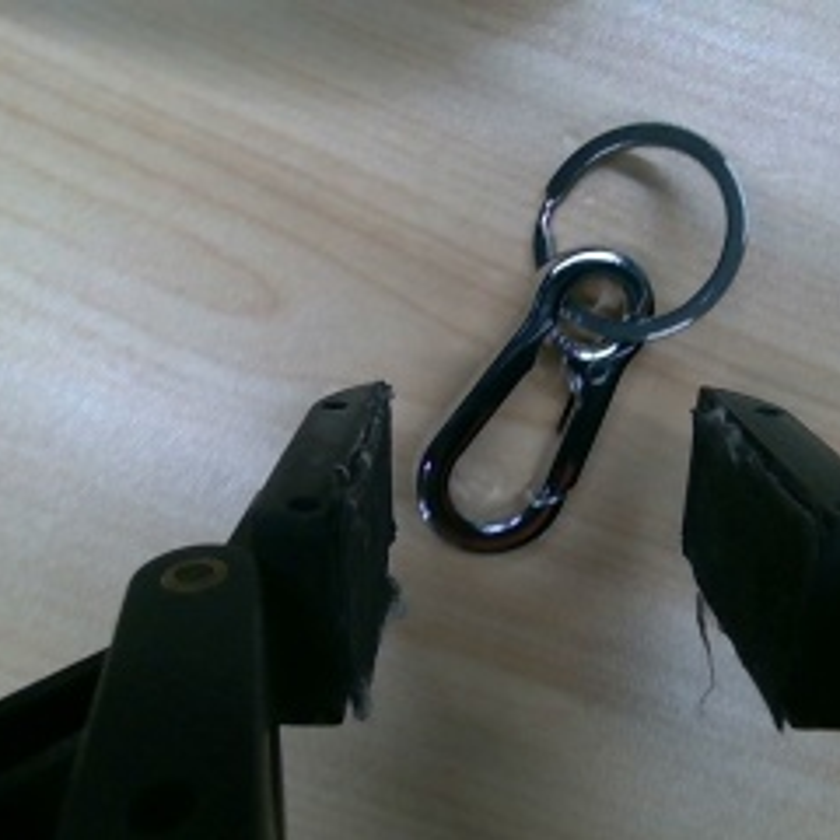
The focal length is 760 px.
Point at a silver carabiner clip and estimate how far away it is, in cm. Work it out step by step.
Position in the image: (596, 358)
Opposite edges: (454, 539), (632, 262)
Apparent size = √((632 - 454)² + (539 - 262)²) = 329 px
True size ≈ 5.0 cm
Distance = focal length · true size / apparent size = 760 · 5.0 / 329 = 11.6 cm
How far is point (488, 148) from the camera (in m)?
0.11
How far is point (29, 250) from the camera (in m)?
0.11
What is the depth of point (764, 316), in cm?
11.5
